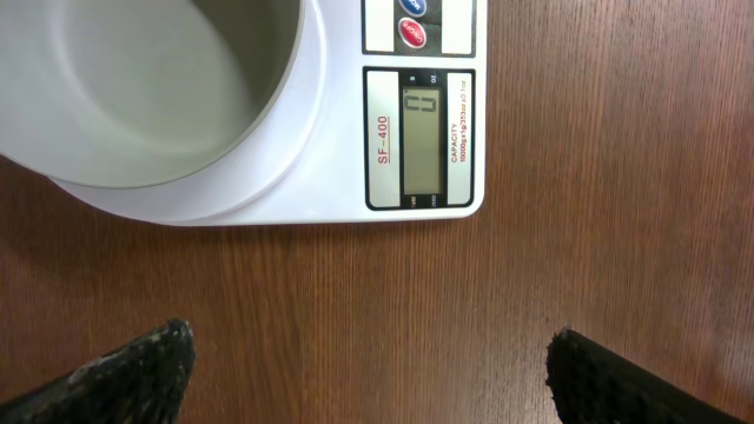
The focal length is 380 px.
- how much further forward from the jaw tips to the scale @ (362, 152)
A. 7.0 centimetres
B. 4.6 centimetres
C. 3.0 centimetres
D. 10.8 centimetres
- D. 10.8 centimetres
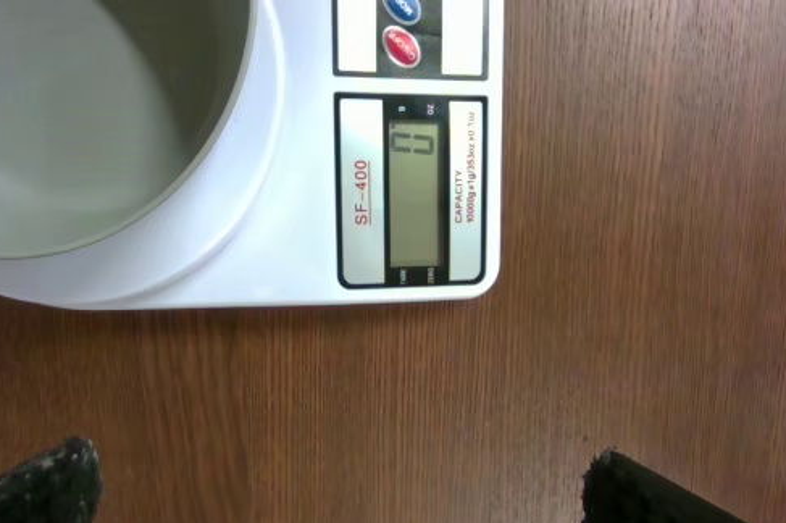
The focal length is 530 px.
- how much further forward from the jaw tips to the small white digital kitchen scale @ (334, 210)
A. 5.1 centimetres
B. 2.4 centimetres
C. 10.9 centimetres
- C. 10.9 centimetres
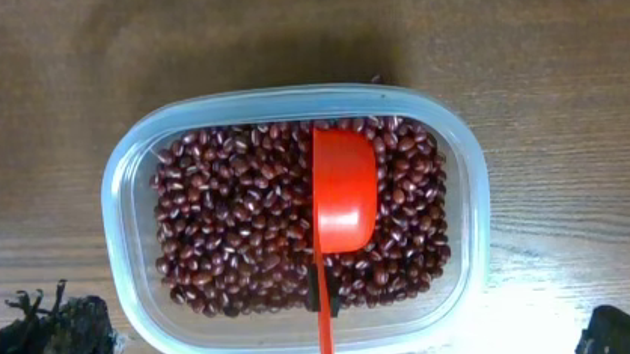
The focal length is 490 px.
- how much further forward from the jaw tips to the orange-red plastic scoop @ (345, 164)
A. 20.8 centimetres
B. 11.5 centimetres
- B. 11.5 centimetres
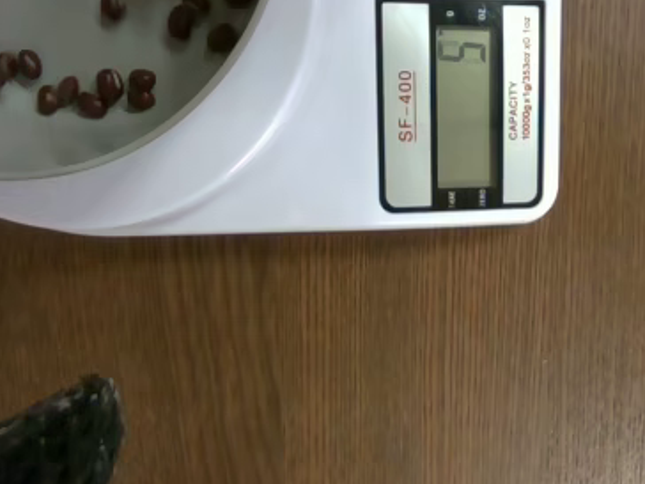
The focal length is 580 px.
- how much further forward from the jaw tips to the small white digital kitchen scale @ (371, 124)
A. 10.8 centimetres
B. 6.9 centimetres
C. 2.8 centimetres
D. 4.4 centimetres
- A. 10.8 centimetres
